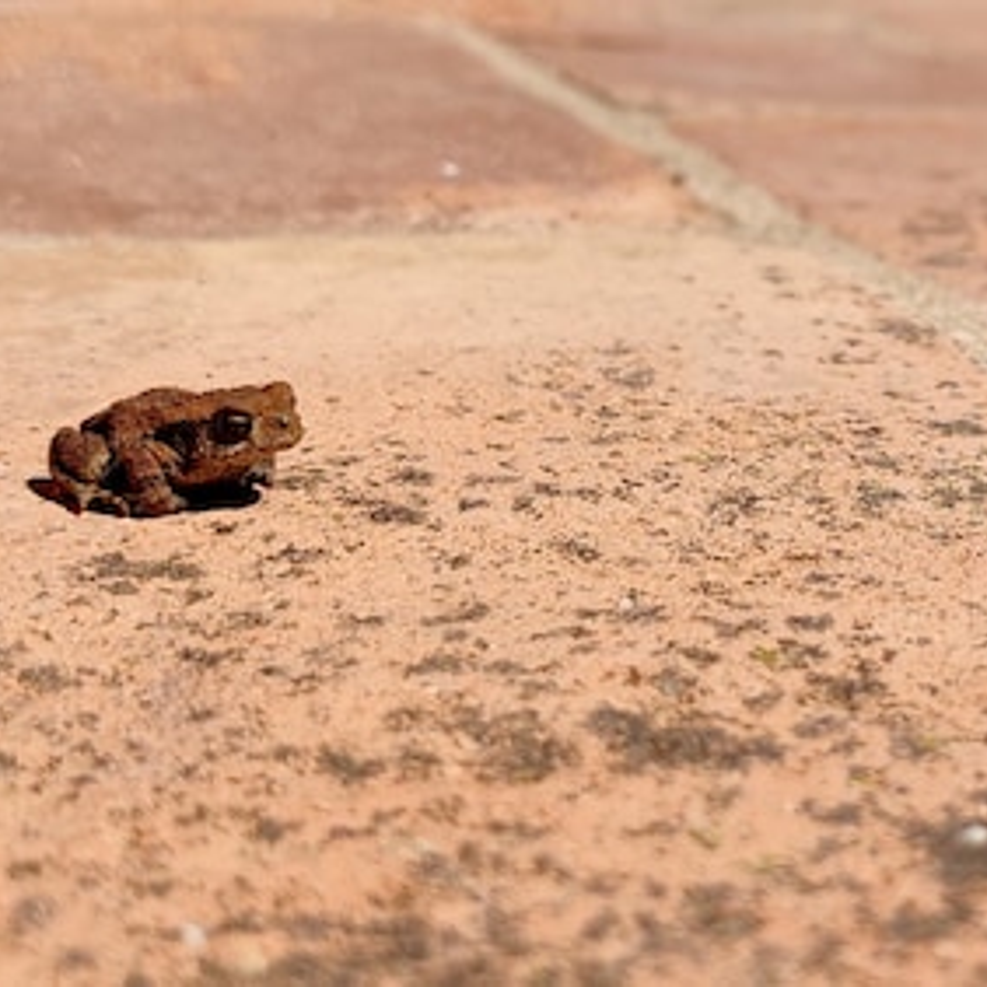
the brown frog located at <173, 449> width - 0.007 m
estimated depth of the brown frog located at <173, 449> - 0.181 m
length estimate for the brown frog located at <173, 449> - 0.017 m
